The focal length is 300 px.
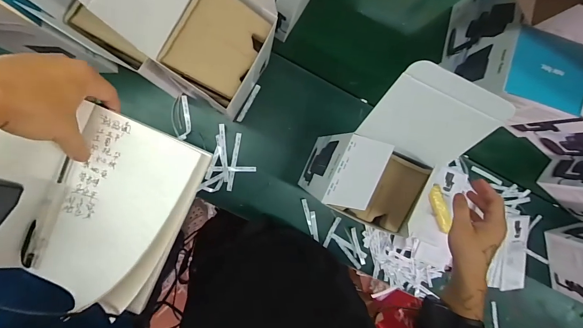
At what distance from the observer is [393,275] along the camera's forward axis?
70.3 cm

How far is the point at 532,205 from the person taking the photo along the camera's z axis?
0.77 meters

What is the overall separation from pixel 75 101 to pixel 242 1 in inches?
10.23

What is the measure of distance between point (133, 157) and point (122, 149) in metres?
0.02

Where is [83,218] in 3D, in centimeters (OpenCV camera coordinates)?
(-22.0, 5.8, 32.2)

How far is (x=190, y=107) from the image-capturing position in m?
0.63

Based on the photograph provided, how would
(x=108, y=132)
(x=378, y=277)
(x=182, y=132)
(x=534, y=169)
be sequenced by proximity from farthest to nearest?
1. (x=534, y=169)
2. (x=378, y=277)
3. (x=182, y=132)
4. (x=108, y=132)

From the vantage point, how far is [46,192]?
0.31m

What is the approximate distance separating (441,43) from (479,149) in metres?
0.34

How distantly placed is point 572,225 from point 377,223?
640 mm

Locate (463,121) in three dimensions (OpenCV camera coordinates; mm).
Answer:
(217, -54, 385)

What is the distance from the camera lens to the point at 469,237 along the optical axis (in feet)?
1.42

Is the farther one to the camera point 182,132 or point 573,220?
point 573,220

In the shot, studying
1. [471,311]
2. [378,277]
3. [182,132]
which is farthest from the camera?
[378,277]

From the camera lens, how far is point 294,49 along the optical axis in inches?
34.61

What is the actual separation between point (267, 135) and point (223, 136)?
93 mm

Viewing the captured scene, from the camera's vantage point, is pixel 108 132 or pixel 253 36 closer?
pixel 108 132

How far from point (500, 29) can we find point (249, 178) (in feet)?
1.82

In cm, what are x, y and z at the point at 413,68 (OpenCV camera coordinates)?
(14.0, -11.0, 34.8)

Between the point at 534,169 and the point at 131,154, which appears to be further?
the point at 534,169

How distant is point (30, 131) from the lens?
24.5 centimetres

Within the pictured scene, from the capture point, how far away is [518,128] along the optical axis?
2.290 ft

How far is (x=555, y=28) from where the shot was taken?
21.31 inches
